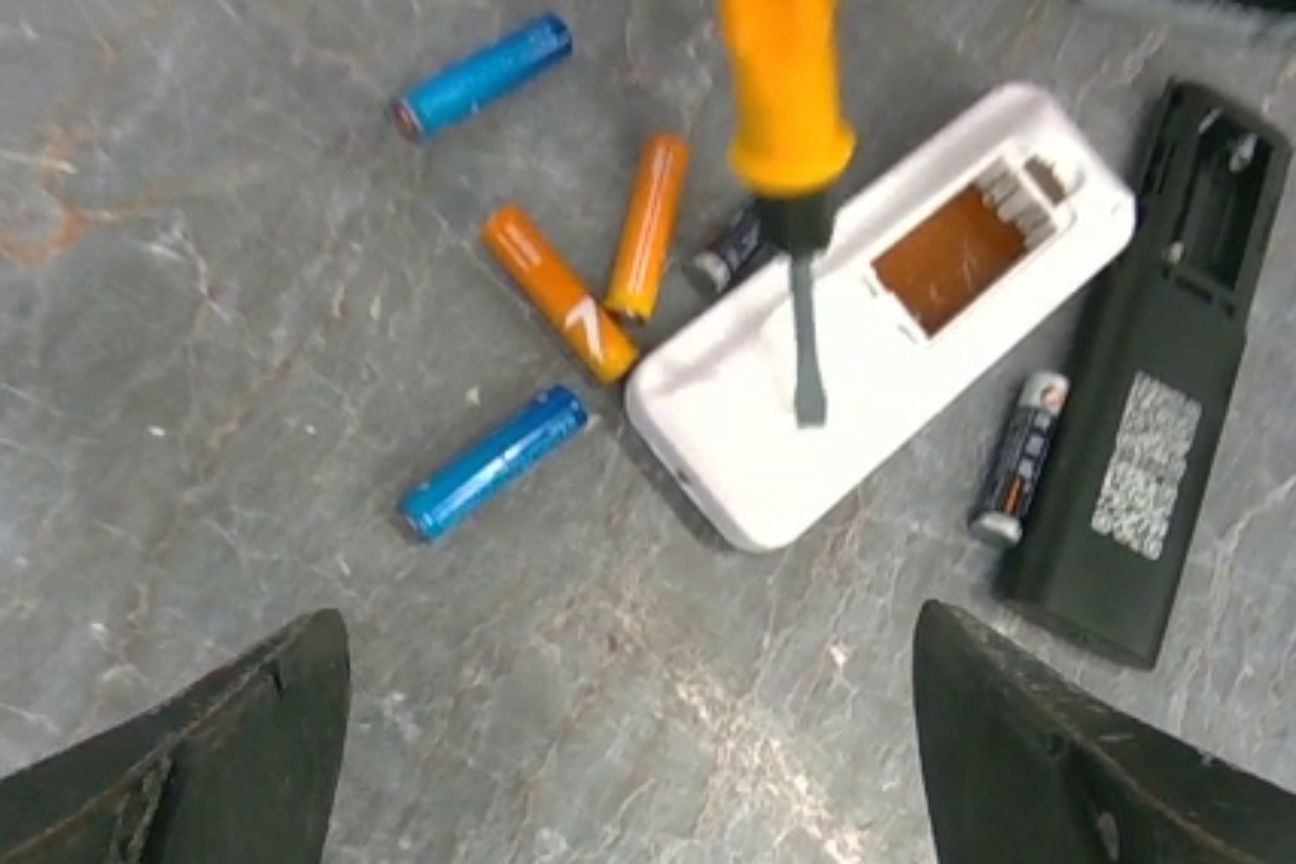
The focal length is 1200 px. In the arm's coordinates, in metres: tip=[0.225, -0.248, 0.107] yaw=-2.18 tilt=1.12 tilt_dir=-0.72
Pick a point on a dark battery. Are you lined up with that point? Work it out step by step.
Dark battery: pixel (1002, 509)
Going straight down, the gripper lands at: (519, 698)
Error right in the picture ≈ 0.108 m
Error up in the picture ≈ 0.043 m
Picture right, in the arm's axes = (cos(yaw), sin(yaw)) = (cos(-2.18), sin(-2.18)) = (-0.572, -0.820)
Picture up, in the arm's axes = (-sin(yaw), cos(yaw)) = (0.820, -0.572)
Move = error right · picture right + error up · picture up = 0.108 · (-0.572, -0.820) + 0.043 · (0.820, -0.572) = (-0.027, -0.113) m
New position = tip + move = (0.225, -0.248) + (-0.027, -0.113) = (0.198, -0.361) m
Length of the move = √((-0.027)² + (-0.113)²) = 0.116 m
Lined up (within 0.02 m)? 0.116 ≥ 0.02, so no
